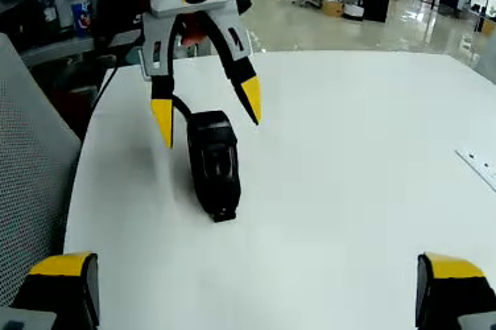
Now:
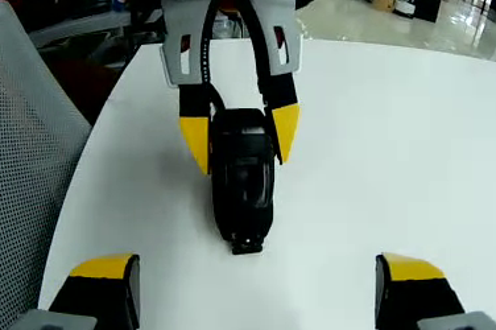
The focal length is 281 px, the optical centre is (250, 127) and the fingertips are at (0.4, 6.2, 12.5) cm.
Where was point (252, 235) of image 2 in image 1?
[226, 205]
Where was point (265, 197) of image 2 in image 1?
[233, 172]
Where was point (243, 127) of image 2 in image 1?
[210, 123]
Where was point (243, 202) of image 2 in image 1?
[217, 175]
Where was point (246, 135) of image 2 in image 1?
[212, 128]
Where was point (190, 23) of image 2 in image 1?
[162, 32]
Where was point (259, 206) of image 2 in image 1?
[229, 180]
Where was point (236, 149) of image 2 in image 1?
[207, 138]
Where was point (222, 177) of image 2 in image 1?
[199, 161]
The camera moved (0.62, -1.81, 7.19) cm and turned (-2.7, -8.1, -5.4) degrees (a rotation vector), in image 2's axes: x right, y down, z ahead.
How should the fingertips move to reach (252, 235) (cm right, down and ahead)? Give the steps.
Match in image 1: (226, 205)
Lens distortion: too large to triangulate
Estimated depth: about 19.7 cm
Right of the camera: about 0.2 cm
Down from the camera: about 8.0 cm
Offset = (right, down, depth) - fingertips = (0.2, 8.0, 19.7) - (0.4, 6.2, 12.5) = (-0.2, 1.8, 7.2) cm
Would the fingertips close on that exact spot? no
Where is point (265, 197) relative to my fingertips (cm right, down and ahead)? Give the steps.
Match in image 1: (233, 172)
Lens distortion: small
Corrected for the turn = (233, 172) rotated by (2.7, 8.1, 5.4) degrees = (269, 159)
Disparity in y = 159 - 197 = -38 px
Pixels from centre = 159 - 127 = 32 px
Depth = (focal length * move down - pixels from centre * move ahead) / disparity = (281 * (-1.81) - 32 * 7.19) / (-38) = (-508.61 - 230.08) / (-38) = -738.69 / (-38) = 19.4 cm
Right of the camera = (x - centre x) * depth / focal length = (265 - 250) * 19.4 / 281 = 1.0 cm
Down from the camera = (y - centre y) * depth / focal length = (197 - 127) * 19.4 / 281 = 4.8 cm
Offset = (right, down, depth) - fingertips = (1.0, 4.8, 19.4) - (0.4, 6.2, 12.5) = (0.6, -1.4, 6.9) cm
Would the fingertips close on that exact spot? no
